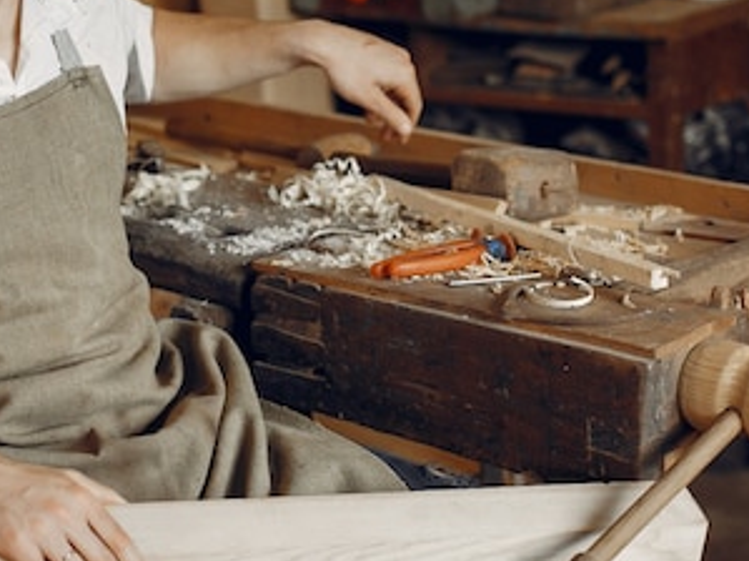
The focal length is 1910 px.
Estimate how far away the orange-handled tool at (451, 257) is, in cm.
247.7
